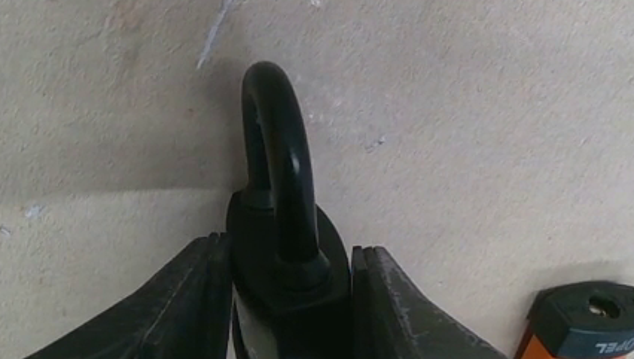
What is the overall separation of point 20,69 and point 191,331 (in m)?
0.073

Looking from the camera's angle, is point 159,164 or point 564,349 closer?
point 159,164

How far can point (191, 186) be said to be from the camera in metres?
0.165

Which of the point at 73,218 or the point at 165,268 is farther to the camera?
the point at 73,218

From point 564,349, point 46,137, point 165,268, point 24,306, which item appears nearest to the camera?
point 165,268

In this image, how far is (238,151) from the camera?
165mm

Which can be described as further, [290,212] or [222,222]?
[222,222]

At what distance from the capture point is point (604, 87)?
0.648 feet

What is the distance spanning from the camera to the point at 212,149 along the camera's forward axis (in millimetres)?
162

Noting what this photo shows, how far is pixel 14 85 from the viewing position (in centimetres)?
13.8

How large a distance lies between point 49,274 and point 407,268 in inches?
4.20

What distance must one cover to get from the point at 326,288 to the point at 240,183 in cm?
4.9

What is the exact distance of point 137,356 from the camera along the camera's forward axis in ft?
0.268

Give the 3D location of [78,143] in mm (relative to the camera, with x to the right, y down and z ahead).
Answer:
(-56, -8, 149)

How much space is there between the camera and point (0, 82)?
0.447 ft

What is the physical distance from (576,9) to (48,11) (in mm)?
139

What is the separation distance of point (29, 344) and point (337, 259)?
9.3cm

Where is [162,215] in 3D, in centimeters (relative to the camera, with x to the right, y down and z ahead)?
(-4.0, 0.9, 16.7)

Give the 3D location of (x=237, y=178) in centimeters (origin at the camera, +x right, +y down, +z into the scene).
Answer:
(-2.1, -0.1, 16.9)

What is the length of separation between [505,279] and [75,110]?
15.6 centimetres

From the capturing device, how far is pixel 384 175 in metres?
0.185

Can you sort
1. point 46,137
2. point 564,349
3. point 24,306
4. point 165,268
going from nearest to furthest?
1. point 165,268
2. point 46,137
3. point 24,306
4. point 564,349

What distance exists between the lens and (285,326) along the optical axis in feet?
0.425
